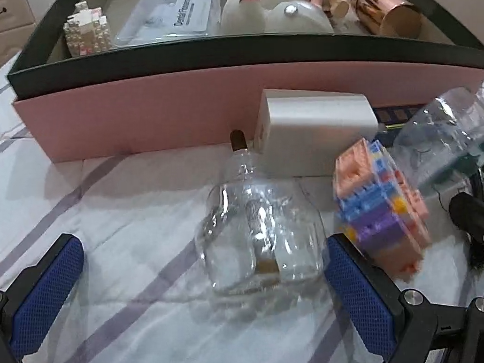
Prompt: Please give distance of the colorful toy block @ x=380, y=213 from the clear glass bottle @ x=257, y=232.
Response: 4.6 cm

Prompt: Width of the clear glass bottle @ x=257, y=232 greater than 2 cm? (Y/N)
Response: Y

